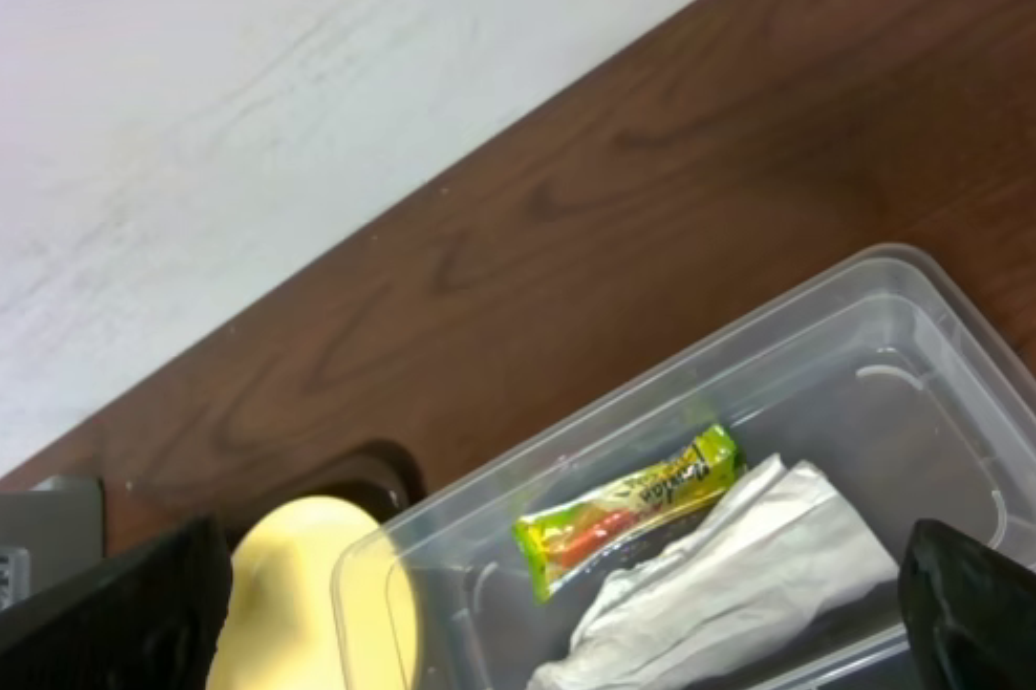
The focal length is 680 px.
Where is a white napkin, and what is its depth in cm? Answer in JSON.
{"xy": [783, 558], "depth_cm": 32.1}
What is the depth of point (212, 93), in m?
0.42
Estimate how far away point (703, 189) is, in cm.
43.0
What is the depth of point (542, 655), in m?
0.38
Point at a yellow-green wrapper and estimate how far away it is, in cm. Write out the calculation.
Pixel: (577, 529)
Edges: (528, 562), (733, 441)
Size in the image = √((733 - 528)² + (562 - 441)²) = 238 px
Actual size ≈ 12.7 cm
Depth = focal length × actual size / size in the image = 680 × 12.7 / 238 = 36.3 cm
